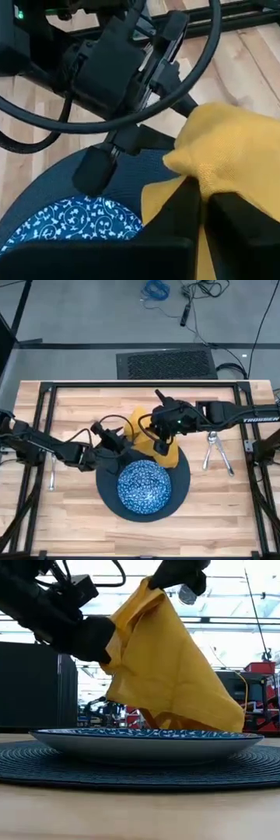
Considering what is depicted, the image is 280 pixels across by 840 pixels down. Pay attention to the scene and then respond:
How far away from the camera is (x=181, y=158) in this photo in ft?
0.338

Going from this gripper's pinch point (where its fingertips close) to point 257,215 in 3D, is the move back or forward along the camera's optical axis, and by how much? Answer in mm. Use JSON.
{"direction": "back", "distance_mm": 43}

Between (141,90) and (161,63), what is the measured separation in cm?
3.5

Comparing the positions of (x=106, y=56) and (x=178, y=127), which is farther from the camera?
(x=178, y=127)

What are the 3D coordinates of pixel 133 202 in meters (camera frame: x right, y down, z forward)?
(-0.008, 0.091, 0.369)

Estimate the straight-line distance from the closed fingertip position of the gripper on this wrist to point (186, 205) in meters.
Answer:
0.035

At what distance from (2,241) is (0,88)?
31.4 cm

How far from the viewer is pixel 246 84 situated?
459 millimetres

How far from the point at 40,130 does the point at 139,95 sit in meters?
0.298

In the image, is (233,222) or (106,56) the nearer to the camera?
(233,222)

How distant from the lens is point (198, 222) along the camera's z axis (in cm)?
7.5

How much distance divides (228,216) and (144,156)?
0.341 metres

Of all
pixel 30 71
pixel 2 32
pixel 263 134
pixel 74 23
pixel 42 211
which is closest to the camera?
pixel 263 134

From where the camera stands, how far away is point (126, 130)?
0.740 ft

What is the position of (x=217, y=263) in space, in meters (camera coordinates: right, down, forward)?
(0.024, 0.039, 0.076)

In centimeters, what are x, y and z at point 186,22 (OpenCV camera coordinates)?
(4.4, -10.9, 23.0)

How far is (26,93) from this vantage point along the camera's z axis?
52.6 centimetres

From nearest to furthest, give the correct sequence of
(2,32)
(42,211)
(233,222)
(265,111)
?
(233,222), (2,32), (42,211), (265,111)

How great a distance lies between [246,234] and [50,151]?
0.423 meters

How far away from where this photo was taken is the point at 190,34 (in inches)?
21.41

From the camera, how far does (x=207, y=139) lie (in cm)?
10.3

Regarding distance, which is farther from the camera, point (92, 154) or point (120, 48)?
point (92, 154)

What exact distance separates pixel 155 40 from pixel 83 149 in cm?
24.8

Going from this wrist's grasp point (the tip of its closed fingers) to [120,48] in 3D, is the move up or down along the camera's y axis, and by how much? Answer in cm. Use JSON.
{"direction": "up", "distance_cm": 8.2}

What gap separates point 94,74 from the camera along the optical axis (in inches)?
6.86

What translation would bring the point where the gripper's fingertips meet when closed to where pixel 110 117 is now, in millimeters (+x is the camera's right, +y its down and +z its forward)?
(-51, -39, 122)

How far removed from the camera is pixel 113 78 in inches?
6.95
